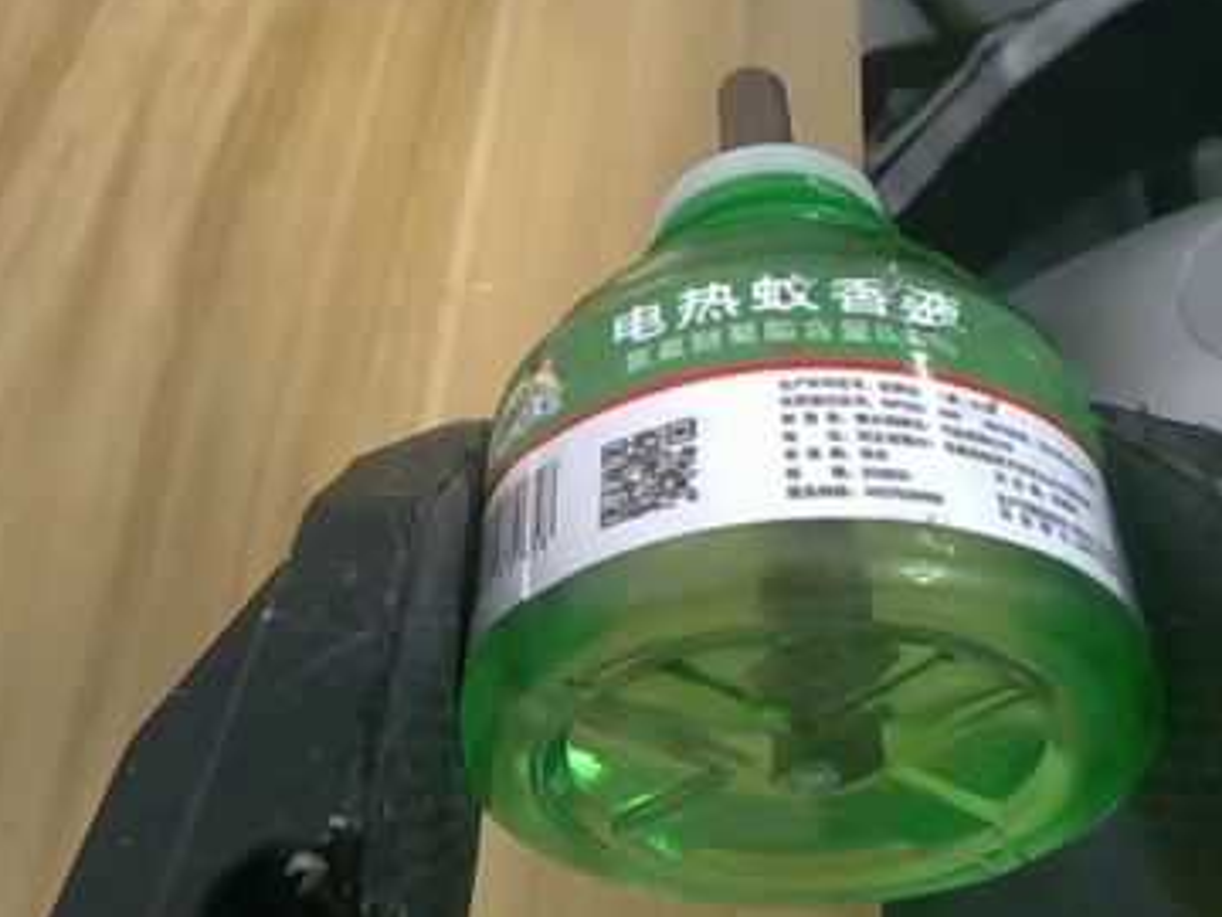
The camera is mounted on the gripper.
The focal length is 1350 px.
how far away is the green liquid bottle from the camera in this shot 6.8 cm
How broad is the green liquid bottle? 4.5 cm
